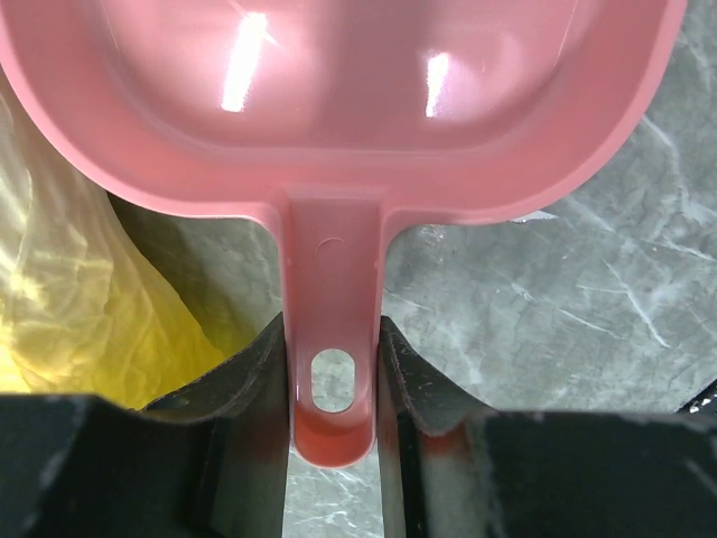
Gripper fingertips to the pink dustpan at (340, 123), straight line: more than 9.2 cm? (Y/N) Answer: N
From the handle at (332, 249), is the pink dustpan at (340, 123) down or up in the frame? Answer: up
